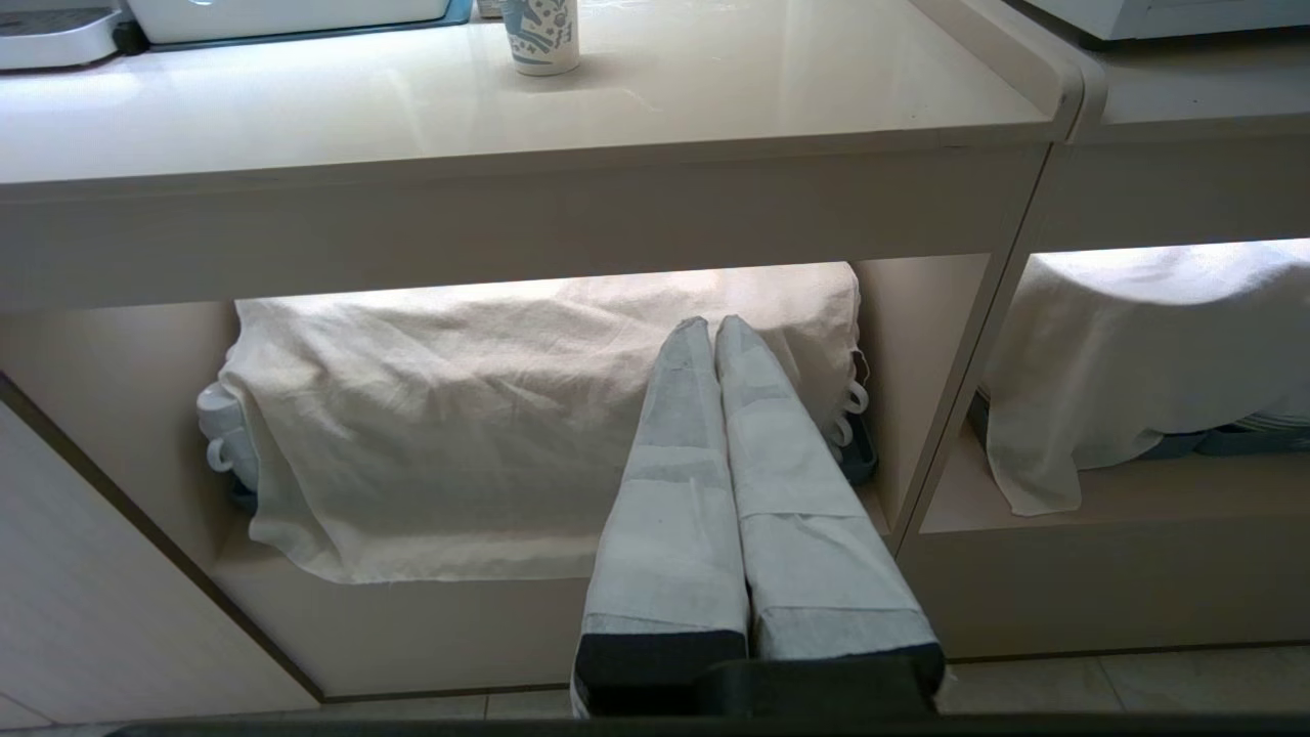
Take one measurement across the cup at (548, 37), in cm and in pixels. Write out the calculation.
Actual size: about 5.3 cm
Edge pixels: (509, 37), (577, 37)
Size in the image = 577 - 509 = 68 px
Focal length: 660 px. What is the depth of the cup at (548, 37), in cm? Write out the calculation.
Depth = focal length * actual size / size in the image = 660 * 5.3 / 68 = 51.4 cm
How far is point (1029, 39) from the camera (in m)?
0.46
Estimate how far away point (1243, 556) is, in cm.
84.5
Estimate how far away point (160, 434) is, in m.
0.71
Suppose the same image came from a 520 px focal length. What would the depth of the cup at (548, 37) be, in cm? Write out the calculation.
Depth = focal length * actual size / size in the image = 520 * 5.3 / 68 = 40.5 cm
